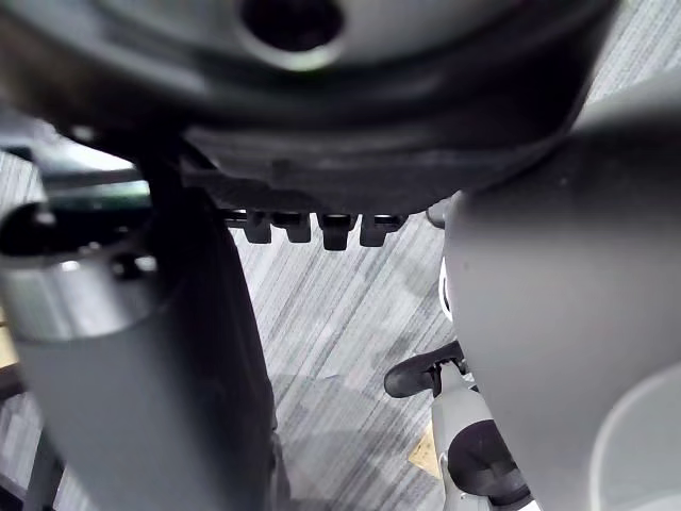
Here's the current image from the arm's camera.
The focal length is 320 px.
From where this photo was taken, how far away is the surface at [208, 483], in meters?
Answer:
0.073
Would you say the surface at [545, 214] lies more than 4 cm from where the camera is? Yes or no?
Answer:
yes
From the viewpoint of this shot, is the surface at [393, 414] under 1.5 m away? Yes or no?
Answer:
yes
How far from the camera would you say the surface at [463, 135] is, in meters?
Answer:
0.056
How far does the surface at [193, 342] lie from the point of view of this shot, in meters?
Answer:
0.062
